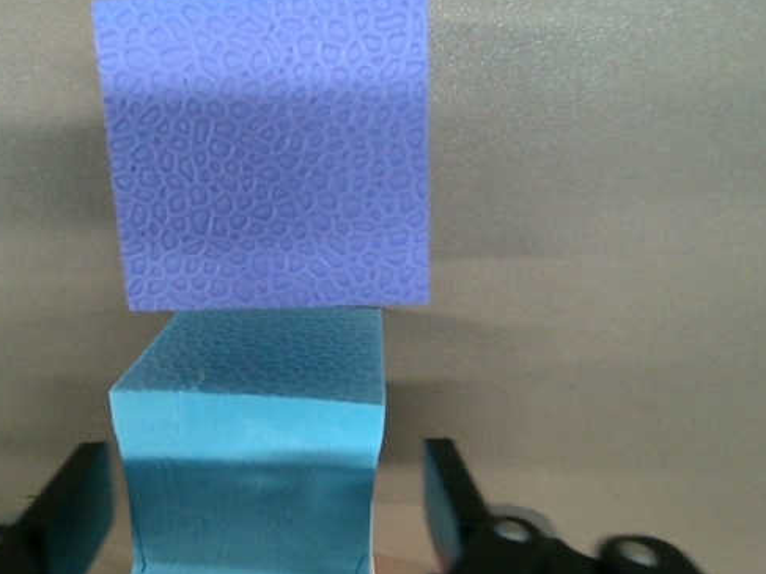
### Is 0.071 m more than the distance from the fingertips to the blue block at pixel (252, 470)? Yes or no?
Yes

